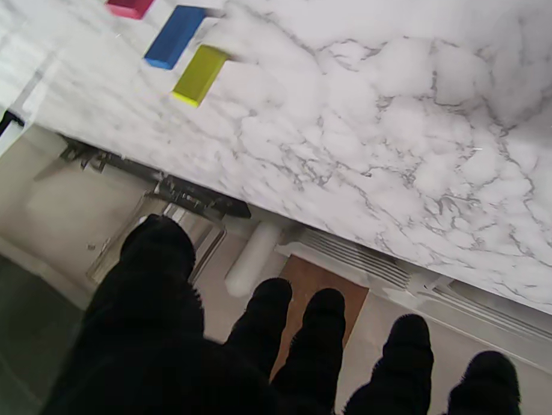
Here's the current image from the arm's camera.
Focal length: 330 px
the yellow domino at (193, 84) to the blue domino at (169, 43) dist = 34 millimetres
longest side of the blue domino at (169, 43) = 46 millimetres
closest between the yellow domino at (193, 84) and the blue domino at (169, 43) = the blue domino
